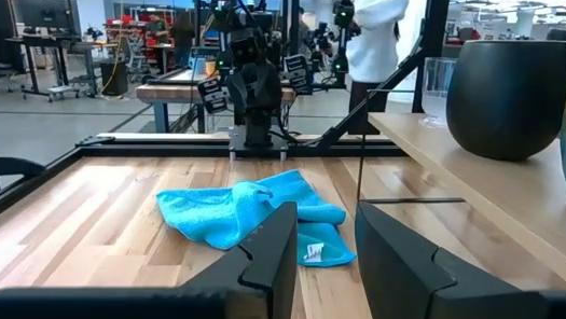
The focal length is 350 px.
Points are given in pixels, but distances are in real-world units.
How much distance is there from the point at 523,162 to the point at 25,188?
0.698 m

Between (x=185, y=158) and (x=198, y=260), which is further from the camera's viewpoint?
(x=185, y=158)

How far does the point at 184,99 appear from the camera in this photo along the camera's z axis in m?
1.791

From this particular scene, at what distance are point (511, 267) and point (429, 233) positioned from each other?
4.16 inches

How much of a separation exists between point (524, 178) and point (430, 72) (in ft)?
0.713

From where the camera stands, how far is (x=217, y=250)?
0.438 meters

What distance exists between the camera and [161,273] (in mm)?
397

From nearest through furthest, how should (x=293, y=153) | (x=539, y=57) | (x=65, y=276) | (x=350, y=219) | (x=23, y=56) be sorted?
(x=539, y=57) < (x=65, y=276) < (x=350, y=219) < (x=293, y=153) < (x=23, y=56)

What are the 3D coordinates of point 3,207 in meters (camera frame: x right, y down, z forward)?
(-0.407, 0.070, 0.525)

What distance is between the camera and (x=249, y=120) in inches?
30.23

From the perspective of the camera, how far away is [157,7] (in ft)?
15.563

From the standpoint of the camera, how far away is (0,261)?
41.4 centimetres

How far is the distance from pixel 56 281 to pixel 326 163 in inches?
20.10

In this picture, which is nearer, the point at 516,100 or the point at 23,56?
the point at 516,100

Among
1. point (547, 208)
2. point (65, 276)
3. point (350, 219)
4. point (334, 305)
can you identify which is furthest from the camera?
point (350, 219)

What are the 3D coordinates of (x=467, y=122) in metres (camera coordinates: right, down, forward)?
(0.180, -0.036, 0.331)

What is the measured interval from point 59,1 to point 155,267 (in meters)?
5.645

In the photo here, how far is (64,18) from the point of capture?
4807 mm

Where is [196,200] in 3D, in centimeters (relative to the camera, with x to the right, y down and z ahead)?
(-12.9, 6.3, 53.2)

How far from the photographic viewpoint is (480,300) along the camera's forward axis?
0.042 m

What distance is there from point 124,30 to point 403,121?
5.166 metres

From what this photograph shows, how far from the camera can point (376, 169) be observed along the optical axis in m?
0.719

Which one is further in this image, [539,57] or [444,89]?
[444,89]
